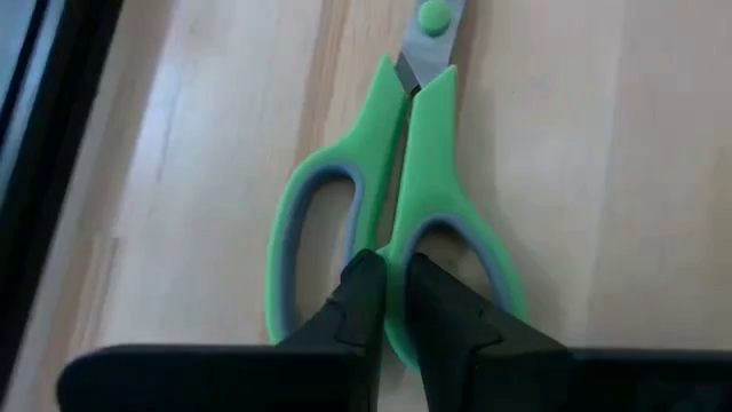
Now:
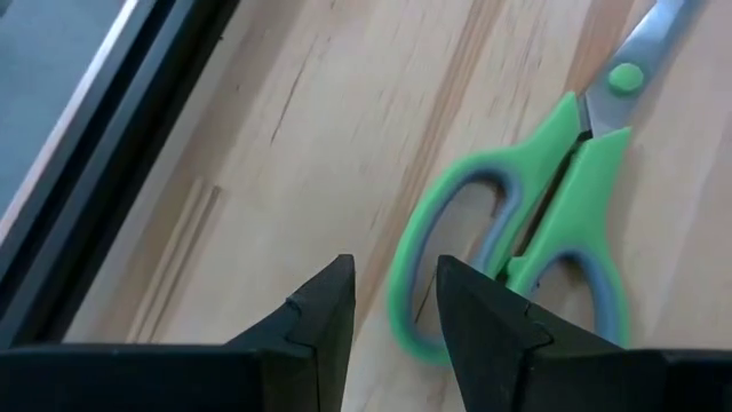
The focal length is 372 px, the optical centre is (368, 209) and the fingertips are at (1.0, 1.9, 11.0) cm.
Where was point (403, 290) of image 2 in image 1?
[276, 299]
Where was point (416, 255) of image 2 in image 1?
[284, 269]
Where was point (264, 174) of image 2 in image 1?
[157, 213]
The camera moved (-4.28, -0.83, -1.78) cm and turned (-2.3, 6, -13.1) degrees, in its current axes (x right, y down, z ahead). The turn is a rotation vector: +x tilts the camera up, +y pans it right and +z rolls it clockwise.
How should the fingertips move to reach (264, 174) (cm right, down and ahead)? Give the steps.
Match in image 1: (157, 213)
Lens distortion: small
Corrected for the turn = (157, 213) rotated by (2.3, -6, 13.1) degrees = (108, 142)
Parallax in x = 108 - 264 = -156 px
Pixels from centre = 108 - 368 = -260 px
Depth = (focal length · move right - pixels from centre · move ahead) / parallax = (372 · (-4.28) - (-260) · (-1.78)) / (-156) = (-1592.16 - 462.8) / (-156) = -2054.96 / (-156) = 13.2 cm
Right of the camera = (x - centre x) · depth / focal length = (264 - 368) · 13.2 / 372 = -3.7 cm
Down from the camera = (y - centre y) · depth / focal length = (174 - 209) · 13.2 / 372 = -1.2 cm
From the fingertips = (right, down, depth) - fingertips = (-3.7, -1.2, 13.2) - (1.0, 1.9, 11.0) = (-4.7, -3.1, 2.2) cm
Between the fingers? no
